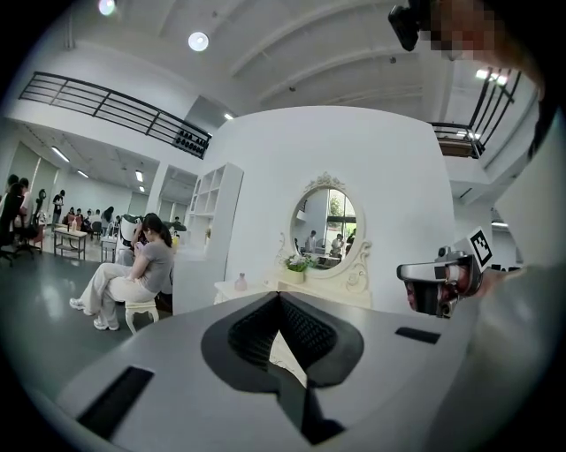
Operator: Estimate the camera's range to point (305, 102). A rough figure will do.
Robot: 386 cm
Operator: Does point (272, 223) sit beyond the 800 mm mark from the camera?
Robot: yes
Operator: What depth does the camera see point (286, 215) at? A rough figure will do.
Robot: 109 cm
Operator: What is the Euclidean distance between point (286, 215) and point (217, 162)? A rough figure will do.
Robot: 213 cm
